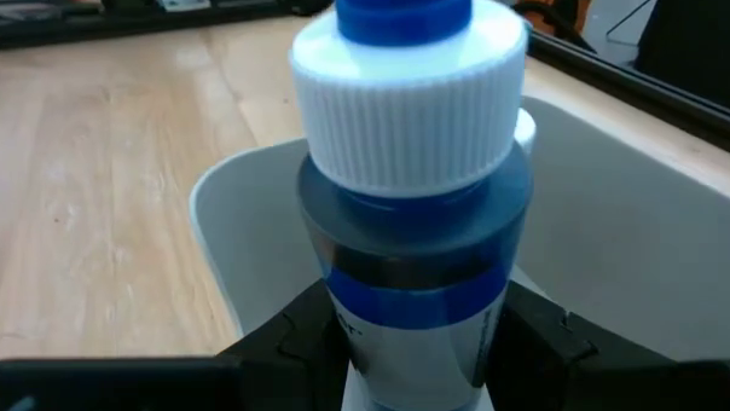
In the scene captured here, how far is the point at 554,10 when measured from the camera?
2.356 meters

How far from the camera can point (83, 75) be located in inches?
14.38

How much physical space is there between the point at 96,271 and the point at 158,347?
2.42 inches

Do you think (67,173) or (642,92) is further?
(642,92)

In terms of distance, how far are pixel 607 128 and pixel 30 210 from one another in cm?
39.6

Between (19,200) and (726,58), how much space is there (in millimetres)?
2518

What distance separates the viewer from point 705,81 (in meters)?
1.866

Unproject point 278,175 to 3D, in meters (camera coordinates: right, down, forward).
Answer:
(-0.031, -0.010, 0.140)

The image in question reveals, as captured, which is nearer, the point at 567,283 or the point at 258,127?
the point at 567,283

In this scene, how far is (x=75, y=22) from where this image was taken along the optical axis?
41.9cm

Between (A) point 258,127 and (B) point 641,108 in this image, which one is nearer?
(A) point 258,127

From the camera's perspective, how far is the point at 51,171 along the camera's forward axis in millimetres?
255

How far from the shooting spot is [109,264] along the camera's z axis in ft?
0.644

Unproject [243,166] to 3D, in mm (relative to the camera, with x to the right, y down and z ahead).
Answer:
(-40, -13, 129)

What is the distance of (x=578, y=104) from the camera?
1.100 ft

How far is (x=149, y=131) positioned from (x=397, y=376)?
287mm

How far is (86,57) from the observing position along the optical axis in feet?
1.302

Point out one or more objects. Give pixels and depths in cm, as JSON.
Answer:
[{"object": "food coloring bottle", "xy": [406, 173], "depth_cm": 5.1}]
